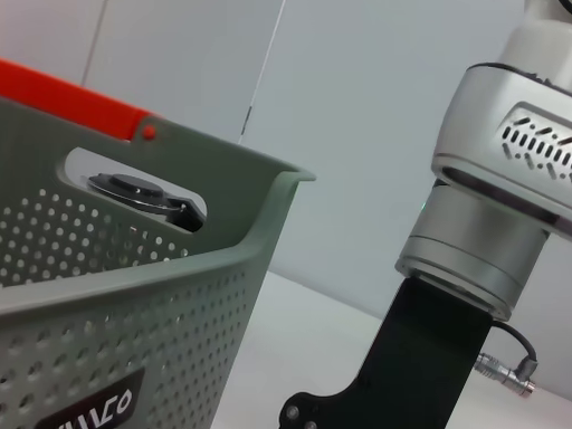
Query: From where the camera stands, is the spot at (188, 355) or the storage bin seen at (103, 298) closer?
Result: storage bin seen at (103, 298)
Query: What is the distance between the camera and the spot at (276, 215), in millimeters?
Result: 326
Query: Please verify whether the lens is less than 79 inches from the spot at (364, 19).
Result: Yes
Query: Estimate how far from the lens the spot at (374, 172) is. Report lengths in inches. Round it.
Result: 35
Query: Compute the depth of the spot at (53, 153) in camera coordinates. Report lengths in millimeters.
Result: 450
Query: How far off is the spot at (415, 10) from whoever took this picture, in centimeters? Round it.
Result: 86
